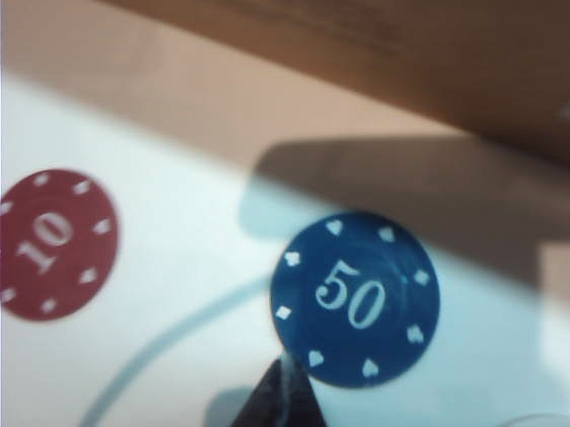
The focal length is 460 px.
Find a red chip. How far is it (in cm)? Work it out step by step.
Position in the image: (59, 221)
Endpoints: (58, 169), (58, 316)
Apparent size = 316 - 169 = 147 px
True size ≈ 3.8 cm
Distance = focal length · true size / apparent size = 460 · 3.8 / 147 = 11.9 cm
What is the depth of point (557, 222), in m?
0.103
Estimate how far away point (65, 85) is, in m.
0.129
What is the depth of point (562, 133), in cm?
9.1
